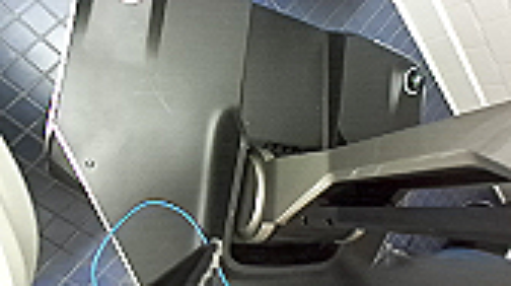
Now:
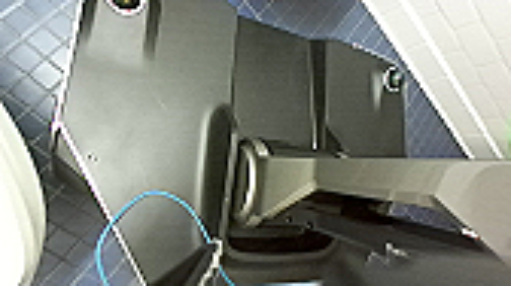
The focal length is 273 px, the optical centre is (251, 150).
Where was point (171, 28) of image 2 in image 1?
[178, 20]
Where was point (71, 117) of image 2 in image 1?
[66, 121]
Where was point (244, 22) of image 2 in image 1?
[258, 11]
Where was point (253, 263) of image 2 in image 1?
[255, 273]
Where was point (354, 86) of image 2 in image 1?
[371, 87]
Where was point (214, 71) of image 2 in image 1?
[223, 69]
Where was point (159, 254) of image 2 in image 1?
[159, 264]
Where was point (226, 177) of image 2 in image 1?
[232, 189]
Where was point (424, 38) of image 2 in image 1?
[446, 30]
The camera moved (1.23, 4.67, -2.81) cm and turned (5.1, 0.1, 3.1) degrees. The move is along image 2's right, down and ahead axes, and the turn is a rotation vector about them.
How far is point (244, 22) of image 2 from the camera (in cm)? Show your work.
In image 1: (258, 11)
Lens distortion: small
Corrected for the turn = (258, 11) rotated by (-5.1, -0.1, -3.1) degrees = (251, 40)
Shift in y = 40 - 22 = 18 px
Pixels from centre = 40 - 150 = -110 px
Depth = (focal length * move down - pixels from centre * move ahead) / shift = (273 * 4.67 - (-110) * (-2.81)) / 18 = (1274.91 - 309.1) / 18 = 965.81 / 18 = 53.7 cm
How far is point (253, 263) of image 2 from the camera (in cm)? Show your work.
In image 1: (255, 273)
Lens distortion: small
Corrected for the turn = (255, 273) rotated by (-5.1, -0.1, -3.1) degrees = (262, 303)
Shift in y = 303 - 263 = 40 px
Pixels from centre = 303 - 150 = 153 px
Depth = (focal length * move down - pixels from centre * move ahead) / shift = (273 * 4.67 - 153 * (-2.81)) / 40 = (1274.91 - (-429.93)) / 40 = 1704.84 / 40 = 42.6 cm
